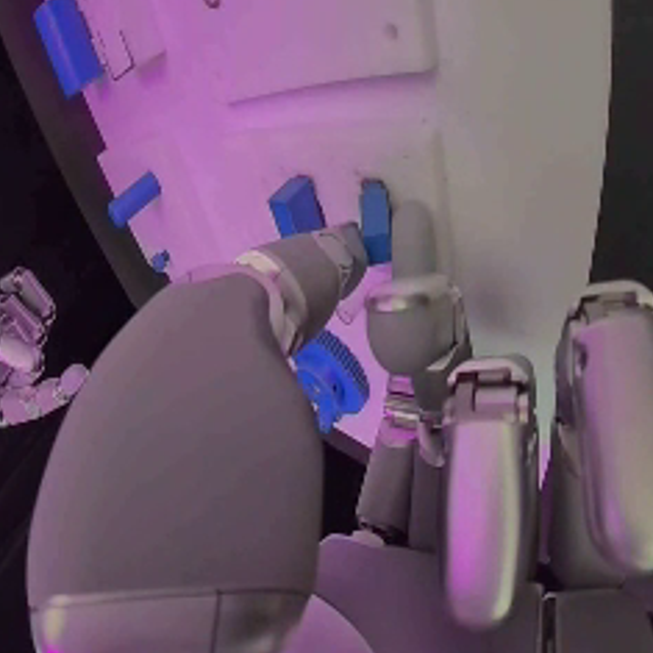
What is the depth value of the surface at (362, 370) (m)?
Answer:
0.243 meters
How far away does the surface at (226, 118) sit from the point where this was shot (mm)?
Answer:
178 millimeters
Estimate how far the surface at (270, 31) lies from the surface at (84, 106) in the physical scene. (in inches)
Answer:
11.3 inches
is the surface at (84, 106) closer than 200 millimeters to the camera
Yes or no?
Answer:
No
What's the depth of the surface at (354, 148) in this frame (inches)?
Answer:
5.5 inches
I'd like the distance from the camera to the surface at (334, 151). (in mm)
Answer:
147 millimeters
